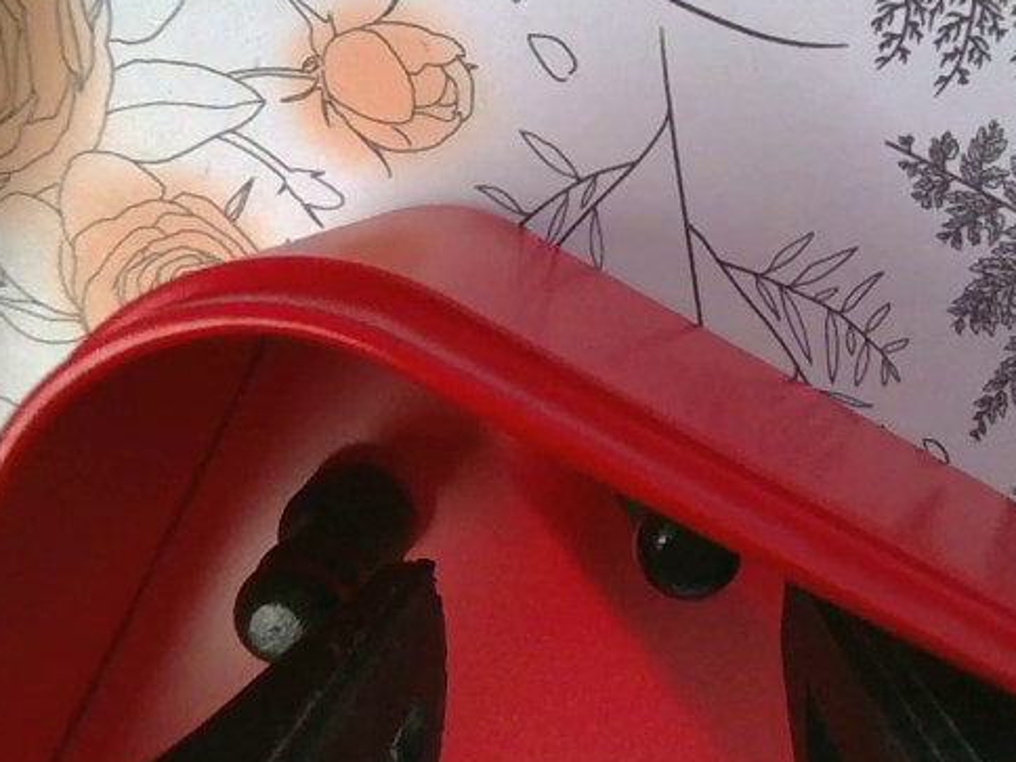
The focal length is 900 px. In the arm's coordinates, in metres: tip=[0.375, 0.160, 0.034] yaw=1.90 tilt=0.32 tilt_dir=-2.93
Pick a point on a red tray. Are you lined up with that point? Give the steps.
Red tray: pixel (422, 334)
Where the gripper would land: (630, 567)
Gap right in the picture ≈ -0.015 m
Gap up in the picture ≈ 0.035 m
Picture right, in the arm's axes = (cos(yaw), sin(yaw)) = (cos(1.90), sin(1.90)) = (-0.323, 0.946)
Picture up, in the arm's axes = (-sin(yaw), cos(yaw)) = (-0.946, -0.323)
Move = gap right · picture right + gap up · picture up = -0.015 · (-0.323, 0.946) + 0.035 · (-0.946, -0.323) = (-0.028, -0.025) m
New position = tip + move = (0.375, 0.160) + (-0.028, -0.025) = (0.347, 0.135) m
Length of the move = √((-0.028)² + (-0.025)²) = 0.038 m
Lined up (within 0.02 m)? 0.038 ≥ 0.02, so no
